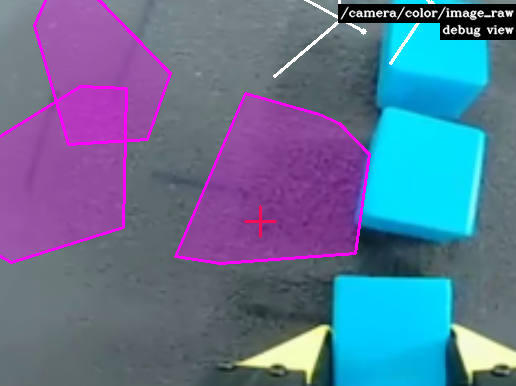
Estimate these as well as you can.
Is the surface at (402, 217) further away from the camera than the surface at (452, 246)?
no

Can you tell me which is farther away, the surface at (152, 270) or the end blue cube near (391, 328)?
surface at (152, 270)

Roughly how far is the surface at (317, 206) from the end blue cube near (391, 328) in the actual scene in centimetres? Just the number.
5.1

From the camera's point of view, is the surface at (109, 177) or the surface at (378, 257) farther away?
surface at (109, 177)

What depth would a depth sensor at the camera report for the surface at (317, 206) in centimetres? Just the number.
13.0

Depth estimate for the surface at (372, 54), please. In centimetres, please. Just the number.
13.7

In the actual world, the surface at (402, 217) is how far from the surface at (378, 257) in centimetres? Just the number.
3.1

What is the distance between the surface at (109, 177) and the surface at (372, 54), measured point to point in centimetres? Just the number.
10.8

